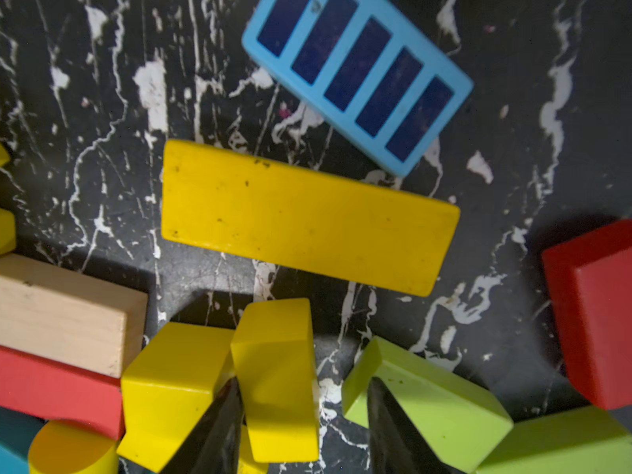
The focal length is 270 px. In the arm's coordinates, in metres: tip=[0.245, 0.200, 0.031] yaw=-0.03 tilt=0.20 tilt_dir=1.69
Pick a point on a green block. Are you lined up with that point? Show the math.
Green block: pixel (460, 418)
Going straight down, the gripper lands at: (307, 391)
Offset right in the picture ≈ 0.058 m
Offset up in the picture ≈ -0.014 m
Picture right, in the arm's axes = (cos(yaw), sin(yaw)) = (cos(-0.03), sin(-0.03)) = (1.000, -0.030)
Picture up, in the arm's axes = (-sin(yaw), cos(yaw)) = (0.030, 1.000)
Move = offset right × picture right + offset up × picture up = 0.058 × (1.000, -0.030) + (-0.014) × (0.030, 1.000) = (0.058, -0.016) m
Target = tip + move = (0.245, 0.200) + (0.058, -0.016) = (0.303, 0.184) m
Length of the move = √(0.058² + (-0.016)²) = 0.060 m
Lined up (within 0.02 m)? 0.060 ≥ 0.02, so no
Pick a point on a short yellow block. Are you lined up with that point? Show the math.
Short yellow block: pixel (173, 379)
Going straight down, the gripper lands at: (307, 391)
Offset right in the picture ≈ -0.042 m
Offset up in the picture ≈ 0.011 m
Picture right, in the arm's axes = (cos(yaw), sin(yaw)) = (cos(-0.03), sin(-0.03)) = (1.000, -0.030)
Picture up, in the arm's axes = (-sin(yaw), cos(yaw)) = (0.030, 1.000)
Move = offset right × picture right + offset up × picture up = -0.042 × (1.000, -0.030) + 0.011 × (0.030, 1.000) = (-0.042, 0.012) m
Target = tip + move = (0.245, 0.200) + (-0.042, 0.012) = (0.203, 0.212) m
Length of the move = √((-0.042)² + 0.012²) = 0.044 m
Lined up (within 0.02 m)? 0.044 ≥ 0.02, so no
